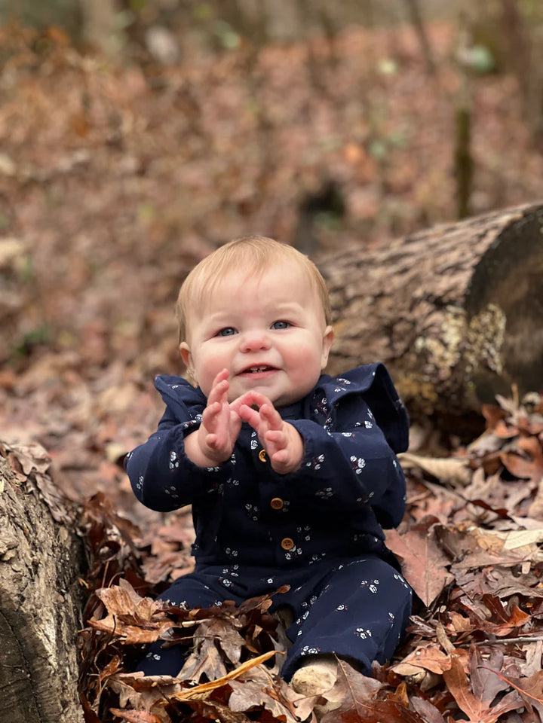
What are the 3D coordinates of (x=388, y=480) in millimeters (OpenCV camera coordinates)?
(383, 392, 2469)

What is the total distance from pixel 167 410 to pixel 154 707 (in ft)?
3.21

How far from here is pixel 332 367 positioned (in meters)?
4.68

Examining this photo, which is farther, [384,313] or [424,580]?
[384,313]

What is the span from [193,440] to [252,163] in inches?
302

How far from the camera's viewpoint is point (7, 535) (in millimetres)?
2184

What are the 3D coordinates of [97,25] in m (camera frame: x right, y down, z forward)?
(-3.17, -6.14, 13.71)

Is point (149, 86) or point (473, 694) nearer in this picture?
point (473, 694)

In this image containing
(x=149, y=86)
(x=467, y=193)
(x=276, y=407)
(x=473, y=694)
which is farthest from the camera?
(x=149, y=86)

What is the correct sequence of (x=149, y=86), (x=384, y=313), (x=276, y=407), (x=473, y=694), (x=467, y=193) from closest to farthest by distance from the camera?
1. (x=473, y=694)
2. (x=276, y=407)
3. (x=384, y=313)
4. (x=467, y=193)
5. (x=149, y=86)

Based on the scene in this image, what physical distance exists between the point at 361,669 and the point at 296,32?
22.1m

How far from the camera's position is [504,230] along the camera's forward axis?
4.30 m

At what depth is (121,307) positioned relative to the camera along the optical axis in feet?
25.7

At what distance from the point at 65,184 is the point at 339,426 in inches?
225

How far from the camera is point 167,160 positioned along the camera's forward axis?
26.8ft

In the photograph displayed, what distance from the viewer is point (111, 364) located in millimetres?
7164

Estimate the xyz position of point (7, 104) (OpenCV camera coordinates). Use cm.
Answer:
(-282, -276, 805)

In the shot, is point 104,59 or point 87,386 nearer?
point 87,386

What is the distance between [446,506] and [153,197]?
570 centimetres

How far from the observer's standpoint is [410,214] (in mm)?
9289

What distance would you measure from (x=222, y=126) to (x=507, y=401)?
7300mm

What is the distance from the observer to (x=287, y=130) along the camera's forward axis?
39.5 ft

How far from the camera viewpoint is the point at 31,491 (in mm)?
2598
